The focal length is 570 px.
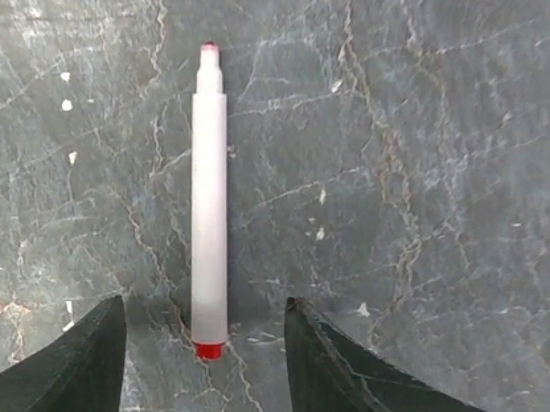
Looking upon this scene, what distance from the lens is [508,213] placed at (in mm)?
174

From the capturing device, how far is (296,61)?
15.8 cm

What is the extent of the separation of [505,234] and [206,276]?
0.09 metres

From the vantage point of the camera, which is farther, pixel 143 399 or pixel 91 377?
pixel 143 399

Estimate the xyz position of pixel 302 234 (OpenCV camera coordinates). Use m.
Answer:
(0.007, 0.008, 0.163)

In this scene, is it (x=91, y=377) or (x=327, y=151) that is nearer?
(x=91, y=377)

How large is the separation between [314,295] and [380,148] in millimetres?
45

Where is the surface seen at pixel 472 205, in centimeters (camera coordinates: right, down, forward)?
(5.6, 0.0, 17.2)

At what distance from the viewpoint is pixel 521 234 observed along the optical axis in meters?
0.17

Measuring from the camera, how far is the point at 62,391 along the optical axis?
8.1 centimetres

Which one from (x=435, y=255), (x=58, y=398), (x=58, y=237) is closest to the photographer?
(x=58, y=398)

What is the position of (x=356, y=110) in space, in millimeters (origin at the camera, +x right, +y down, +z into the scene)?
(22, -26, 162)

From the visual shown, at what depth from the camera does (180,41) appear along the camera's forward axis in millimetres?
151

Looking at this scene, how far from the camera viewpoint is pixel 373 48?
161 millimetres

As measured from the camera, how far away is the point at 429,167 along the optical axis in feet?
0.55

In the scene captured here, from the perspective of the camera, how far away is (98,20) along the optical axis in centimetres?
14.7

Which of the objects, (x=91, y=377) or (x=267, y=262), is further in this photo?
(x=267, y=262)

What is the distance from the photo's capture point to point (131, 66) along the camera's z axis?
0.491 feet

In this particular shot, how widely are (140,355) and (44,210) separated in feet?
0.16

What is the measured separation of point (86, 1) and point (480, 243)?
0.13m

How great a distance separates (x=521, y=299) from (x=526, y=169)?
0.04 m

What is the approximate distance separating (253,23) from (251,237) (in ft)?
0.19

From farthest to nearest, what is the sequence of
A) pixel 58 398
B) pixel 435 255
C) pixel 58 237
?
pixel 435 255
pixel 58 237
pixel 58 398
